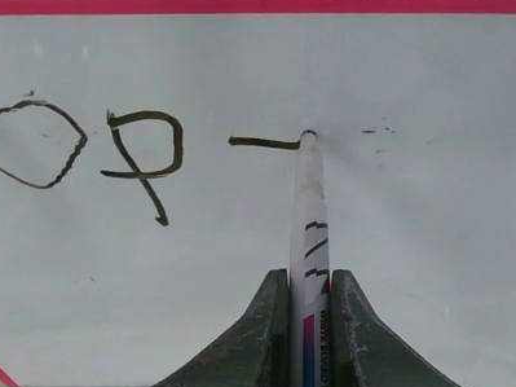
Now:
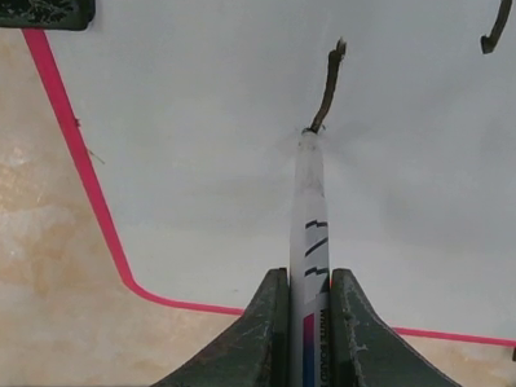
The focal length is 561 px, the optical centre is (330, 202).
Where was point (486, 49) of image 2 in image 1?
[164, 223]
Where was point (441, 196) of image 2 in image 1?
[207, 309]
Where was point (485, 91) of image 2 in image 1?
[184, 245]
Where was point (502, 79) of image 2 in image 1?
[189, 238]
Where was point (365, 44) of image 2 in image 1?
[84, 230]
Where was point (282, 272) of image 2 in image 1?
on the gripper
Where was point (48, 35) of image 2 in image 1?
out of view
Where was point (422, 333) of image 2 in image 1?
out of view
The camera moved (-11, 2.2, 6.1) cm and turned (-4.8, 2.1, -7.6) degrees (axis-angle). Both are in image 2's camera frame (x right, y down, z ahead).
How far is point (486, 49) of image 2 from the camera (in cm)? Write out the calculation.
Match in image 1: (164, 223)
Lens distortion: small
Without the rotation = (164, 223) rotated by (4.8, -2.1, 7.6) degrees = (143, 152)
Shift in x = 143 − 486 = -343 px
Pixels from centre = 143 − 330 = -187 px
Depth = (focal length × move right − pixels from centre × move ahead) / shift = (561 × (-11) − (-187) × 6.1) / (-343) = (-6171 − (-1140.7)) / (-343) = -5030.3 / (-343) = 14.7 cm
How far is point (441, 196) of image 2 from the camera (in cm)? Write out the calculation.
Match in image 1: (207, 309)
Lens distortion: small
Without the rotation = (207, 309) rotated by (4.8, -2.1, 7.6) degrees = (177, 243)
Shift in x = 177 − 441 = -264 px
Pixels from centre = 177 − 330 = -153 px
Depth = (focal length × move right − pixels from centre × move ahead) / shift = (561 × (-11) − (-153) × 6.1) / (-264) = (-6171 − (-933.3)) / (-264) = -5237.7 / (-264) = 19.8 cm
